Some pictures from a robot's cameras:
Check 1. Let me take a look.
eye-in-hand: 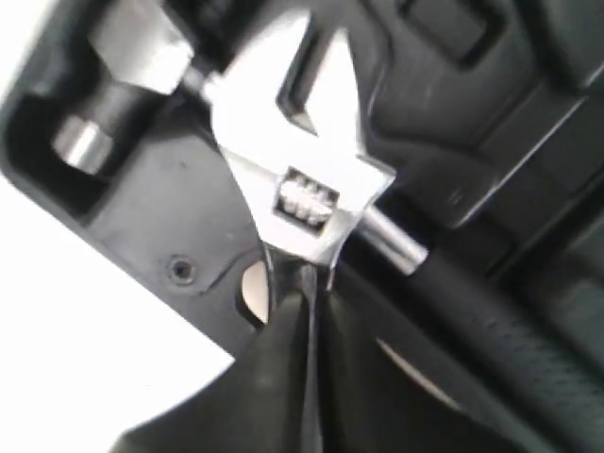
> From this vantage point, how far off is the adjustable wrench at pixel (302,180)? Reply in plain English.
Its depth is about 12.5cm.
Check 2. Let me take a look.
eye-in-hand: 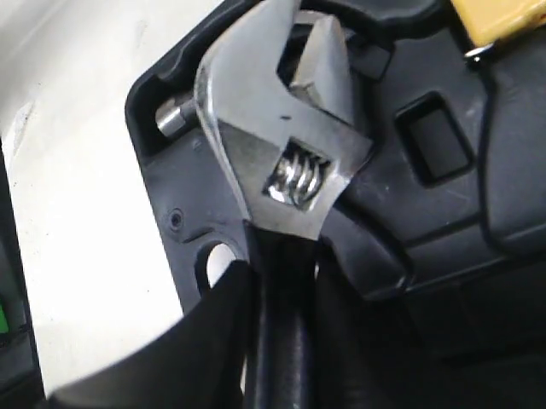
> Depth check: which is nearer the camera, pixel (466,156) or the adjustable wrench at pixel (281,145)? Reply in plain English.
That would be the adjustable wrench at pixel (281,145).
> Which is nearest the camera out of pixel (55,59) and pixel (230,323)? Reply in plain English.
pixel (230,323)
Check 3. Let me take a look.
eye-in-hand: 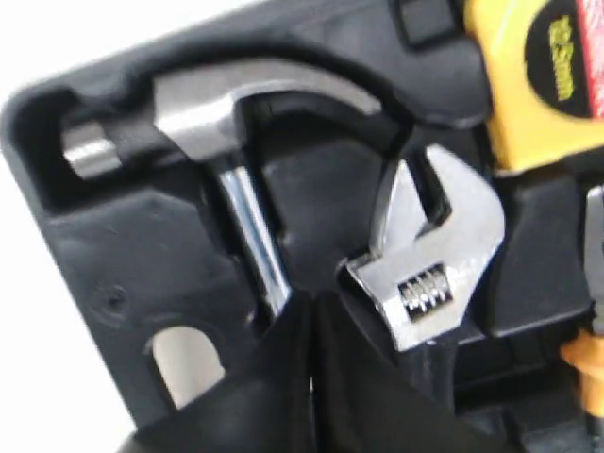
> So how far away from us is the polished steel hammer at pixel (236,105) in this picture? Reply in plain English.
It's roughly 13.6cm from the lens.
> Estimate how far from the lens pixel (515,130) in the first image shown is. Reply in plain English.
It's about 13.7cm away.
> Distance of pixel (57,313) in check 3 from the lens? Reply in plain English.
18.2cm or so.
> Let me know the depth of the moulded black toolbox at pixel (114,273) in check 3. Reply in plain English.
Somewhere near 14.7cm.
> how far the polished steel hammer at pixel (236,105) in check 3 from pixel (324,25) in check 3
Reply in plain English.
Somewhere around 3.3cm.
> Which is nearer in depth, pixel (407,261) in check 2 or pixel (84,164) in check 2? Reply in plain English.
Pixel (407,261) in check 2 is closer to the camera.
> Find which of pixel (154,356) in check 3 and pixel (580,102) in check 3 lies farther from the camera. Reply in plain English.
Pixel (154,356) in check 3 is further.
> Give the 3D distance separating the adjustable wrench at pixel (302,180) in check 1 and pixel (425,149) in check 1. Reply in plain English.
About 4.0cm.
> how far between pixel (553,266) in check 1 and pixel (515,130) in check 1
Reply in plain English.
About 4.5cm.
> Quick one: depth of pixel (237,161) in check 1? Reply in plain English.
The camera is 12.7cm from pixel (237,161) in check 1.
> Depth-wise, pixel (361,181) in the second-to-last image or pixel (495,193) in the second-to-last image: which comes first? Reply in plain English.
Pixel (495,193) in the second-to-last image is closer to the camera.
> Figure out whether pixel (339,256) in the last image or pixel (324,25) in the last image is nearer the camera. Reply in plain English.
Pixel (324,25) in the last image sits closer.
